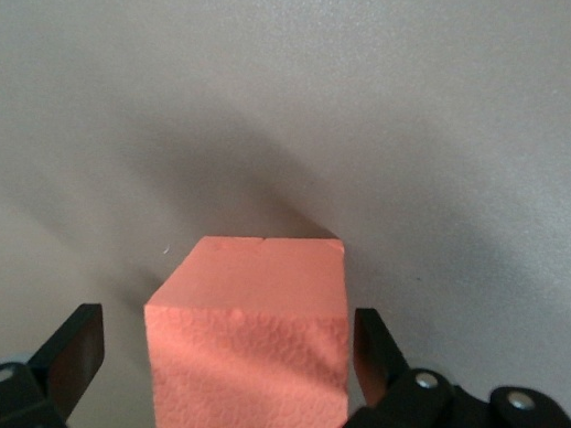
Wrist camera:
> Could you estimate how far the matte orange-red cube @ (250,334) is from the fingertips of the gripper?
4.4 centimetres
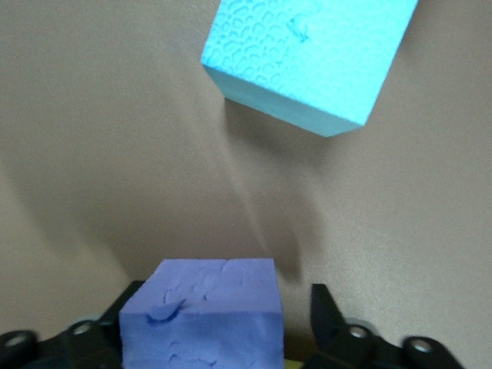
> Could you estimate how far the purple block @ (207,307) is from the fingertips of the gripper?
5.6 centimetres
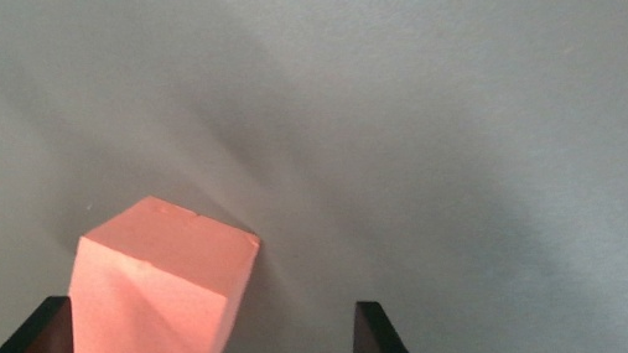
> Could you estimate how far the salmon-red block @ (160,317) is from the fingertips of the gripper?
2.5 centimetres
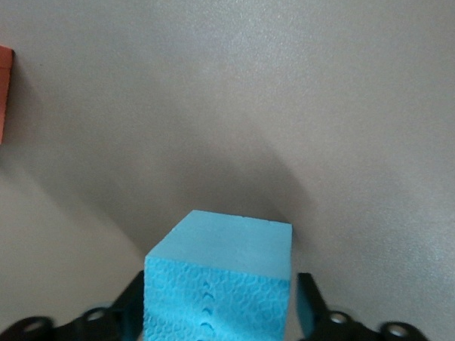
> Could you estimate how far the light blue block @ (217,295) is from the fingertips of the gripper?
5.3 centimetres
